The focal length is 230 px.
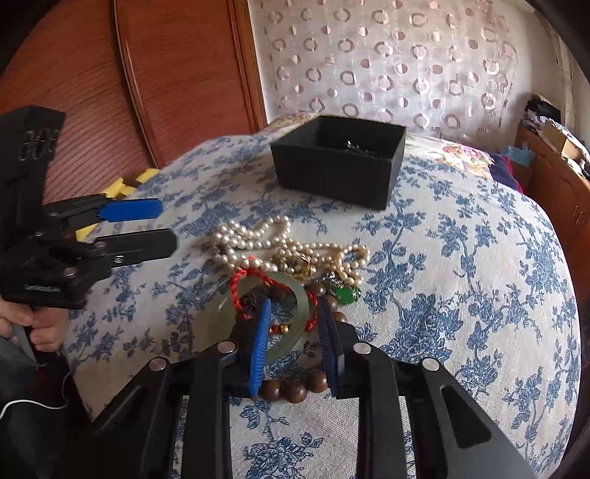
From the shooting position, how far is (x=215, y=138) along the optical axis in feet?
1.486

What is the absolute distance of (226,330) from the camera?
0.147 metres

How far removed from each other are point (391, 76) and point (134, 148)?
1894 millimetres

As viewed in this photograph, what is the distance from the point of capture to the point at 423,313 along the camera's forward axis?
13.5cm

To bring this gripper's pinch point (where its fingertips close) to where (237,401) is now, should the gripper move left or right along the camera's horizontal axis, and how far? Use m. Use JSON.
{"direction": "left", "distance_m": 0.035}

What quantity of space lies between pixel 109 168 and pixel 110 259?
86.0 centimetres

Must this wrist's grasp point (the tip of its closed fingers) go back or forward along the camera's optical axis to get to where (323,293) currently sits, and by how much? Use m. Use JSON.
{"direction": "forward", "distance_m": 0.019}

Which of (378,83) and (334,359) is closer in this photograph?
(334,359)

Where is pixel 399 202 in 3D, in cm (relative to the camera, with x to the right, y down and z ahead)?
(11.2, -4.9, 21.9)

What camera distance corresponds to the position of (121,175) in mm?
676

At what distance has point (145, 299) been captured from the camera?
0.173 meters

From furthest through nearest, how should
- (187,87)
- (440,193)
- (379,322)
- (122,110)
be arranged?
(187,87)
(122,110)
(440,193)
(379,322)

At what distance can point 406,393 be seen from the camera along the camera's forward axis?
6.2 centimetres

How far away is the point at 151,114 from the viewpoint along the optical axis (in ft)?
2.197

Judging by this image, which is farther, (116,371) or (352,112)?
(352,112)

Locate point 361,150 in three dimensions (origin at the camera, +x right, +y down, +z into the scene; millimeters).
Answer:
(92, -134, 279)

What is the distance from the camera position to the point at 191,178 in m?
0.324

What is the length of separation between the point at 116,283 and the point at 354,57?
213.1 centimetres

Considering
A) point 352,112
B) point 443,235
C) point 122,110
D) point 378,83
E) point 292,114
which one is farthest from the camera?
point 352,112

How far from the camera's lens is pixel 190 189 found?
29.6 cm

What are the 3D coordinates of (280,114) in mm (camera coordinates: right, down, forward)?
(-142, -1393, 2064)

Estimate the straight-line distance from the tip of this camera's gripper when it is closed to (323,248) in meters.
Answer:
0.072

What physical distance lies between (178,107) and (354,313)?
107.7 cm

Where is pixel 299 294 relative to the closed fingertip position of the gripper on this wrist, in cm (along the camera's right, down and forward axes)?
(0.3, -0.7, 1.1)

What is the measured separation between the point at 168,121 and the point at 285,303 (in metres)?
0.997

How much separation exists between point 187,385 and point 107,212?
16.5 cm

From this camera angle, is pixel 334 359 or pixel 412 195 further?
pixel 412 195
